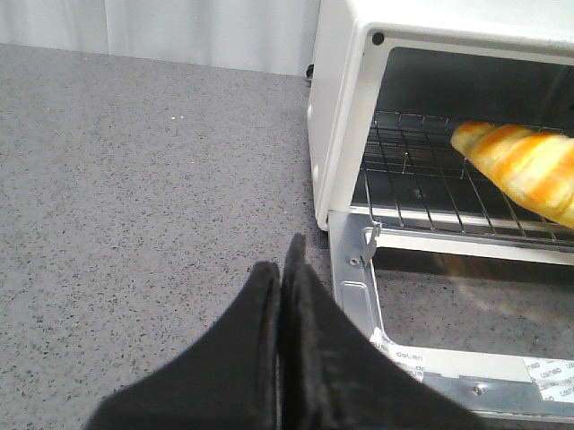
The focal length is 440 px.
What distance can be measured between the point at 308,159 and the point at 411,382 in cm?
45.0

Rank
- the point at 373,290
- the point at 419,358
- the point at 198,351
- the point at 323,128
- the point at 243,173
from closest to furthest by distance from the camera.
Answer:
the point at 198,351 < the point at 419,358 < the point at 373,290 < the point at 323,128 < the point at 243,173

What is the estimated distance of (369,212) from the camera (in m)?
0.37

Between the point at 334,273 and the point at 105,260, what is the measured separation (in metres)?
0.19

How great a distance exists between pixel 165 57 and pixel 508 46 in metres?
0.54

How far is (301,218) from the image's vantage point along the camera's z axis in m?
0.42

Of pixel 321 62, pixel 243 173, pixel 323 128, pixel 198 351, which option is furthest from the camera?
pixel 243 173

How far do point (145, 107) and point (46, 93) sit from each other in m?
0.13

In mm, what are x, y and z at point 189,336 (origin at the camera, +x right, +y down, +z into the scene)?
(-69, 100, 311)

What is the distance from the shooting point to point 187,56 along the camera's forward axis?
68.7 centimetres

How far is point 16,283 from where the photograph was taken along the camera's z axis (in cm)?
33.1

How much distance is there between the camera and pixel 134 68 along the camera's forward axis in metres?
0.65

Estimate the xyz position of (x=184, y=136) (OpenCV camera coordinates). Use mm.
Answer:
(-122, -69, 521)

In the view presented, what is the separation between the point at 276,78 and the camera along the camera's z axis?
0.68 metres

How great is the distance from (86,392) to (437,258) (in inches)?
11.57

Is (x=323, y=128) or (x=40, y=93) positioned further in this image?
(x=40, y=93)

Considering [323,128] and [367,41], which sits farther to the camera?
[323,128]

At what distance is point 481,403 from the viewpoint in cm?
25.9

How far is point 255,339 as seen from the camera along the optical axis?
0.255ft

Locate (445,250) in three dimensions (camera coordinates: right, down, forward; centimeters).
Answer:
(12.7, 4.4, 35.5)

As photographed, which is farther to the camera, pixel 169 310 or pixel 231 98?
pixel 231 98

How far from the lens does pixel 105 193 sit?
1.394 feet

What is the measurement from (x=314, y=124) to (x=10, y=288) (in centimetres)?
29.7
